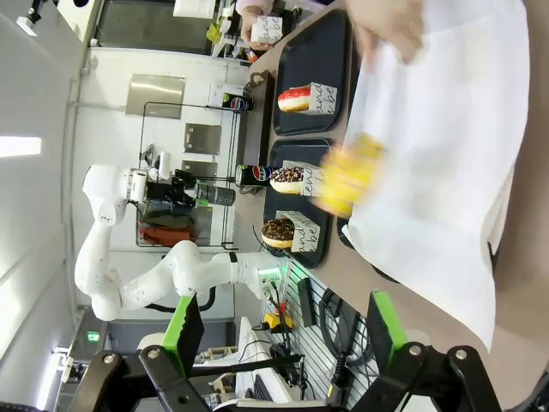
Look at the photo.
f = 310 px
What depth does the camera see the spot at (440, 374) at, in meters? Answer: The spot at (440, 374) sits about 0.079 meters away.
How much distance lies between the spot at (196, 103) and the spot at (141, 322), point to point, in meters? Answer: My estimate is 3.080 meters.
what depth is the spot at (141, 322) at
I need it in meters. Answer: Estimated at 3.879 meters.
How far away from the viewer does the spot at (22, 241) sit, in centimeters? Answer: The camera is 241.1 centimeters from the spot at (22, 241).
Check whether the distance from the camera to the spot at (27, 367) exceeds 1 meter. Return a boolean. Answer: true
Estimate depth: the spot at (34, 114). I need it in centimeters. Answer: Approximately 245.9 centimeters.
